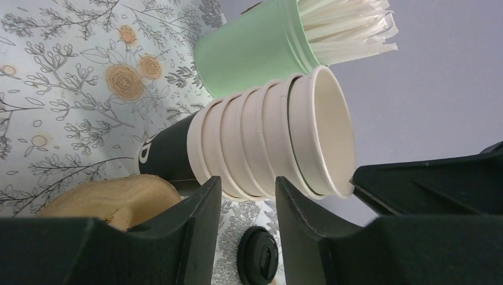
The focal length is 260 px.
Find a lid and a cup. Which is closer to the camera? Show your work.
Lid: at (257, 250), depth ~ 36.1 cm
Cup: at (329, 146), depth ~ 20.4 cm
Comparison: 20.4 < 36.1
Answer: cup
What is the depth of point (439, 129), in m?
0.461
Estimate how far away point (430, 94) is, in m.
0.440
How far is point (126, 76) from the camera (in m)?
0.263
